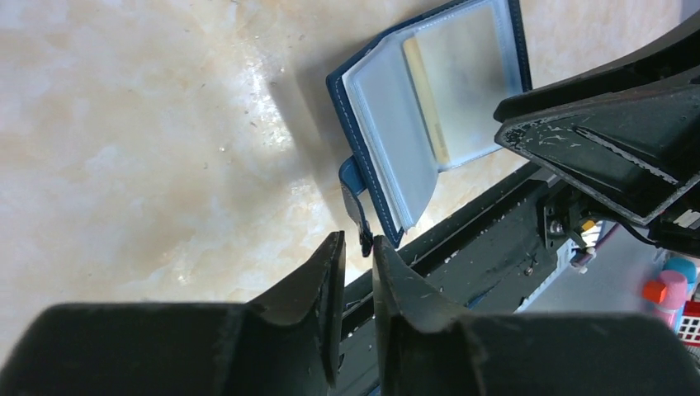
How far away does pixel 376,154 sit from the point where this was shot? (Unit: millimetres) I'd estimate 182mm.
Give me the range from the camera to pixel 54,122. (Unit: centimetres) Somewhere near 13cm.
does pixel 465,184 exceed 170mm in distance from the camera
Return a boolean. True
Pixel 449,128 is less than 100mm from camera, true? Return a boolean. False
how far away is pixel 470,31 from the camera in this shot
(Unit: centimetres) Somewhere near 21cm.
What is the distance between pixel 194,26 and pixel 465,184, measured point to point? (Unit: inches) Somewhere around 8in.
